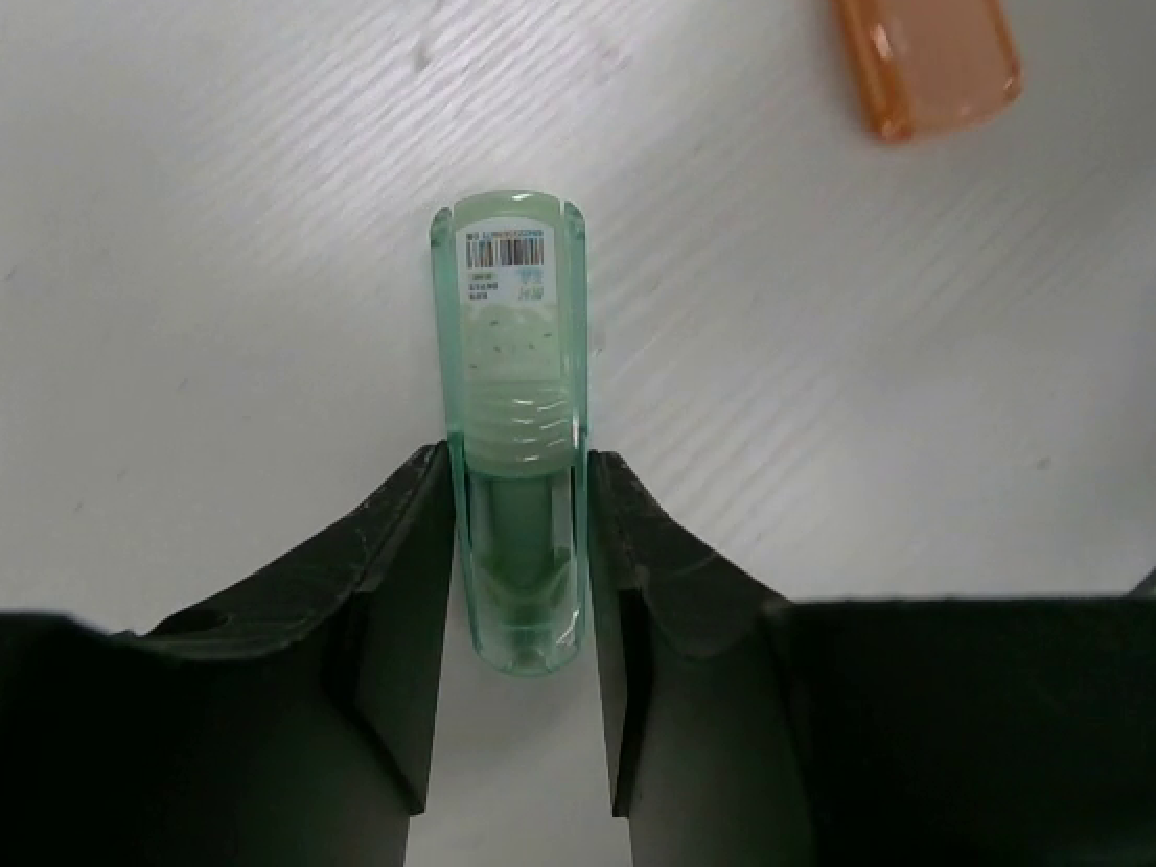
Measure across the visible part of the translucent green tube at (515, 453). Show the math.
Actual size ≈ 8.7 cm
Opposite edges: (506, 192), (524, 672)
Size in pixels = sqrt((524 - 506)^2 + (672 - 192)^2) = 480 px
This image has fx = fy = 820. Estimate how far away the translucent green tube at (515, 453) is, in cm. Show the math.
Distance = focal length * actual size / size in pixels = 820 * 8.7 / 480 = 14.9 cm
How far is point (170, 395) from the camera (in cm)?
14.8
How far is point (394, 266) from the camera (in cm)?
15.1
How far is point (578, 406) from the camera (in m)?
0.142
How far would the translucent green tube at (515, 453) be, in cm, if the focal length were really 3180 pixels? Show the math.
Distance = focal length * actual size / size in pixels = 3180 * 8.7 / 480 = 57.6 cm
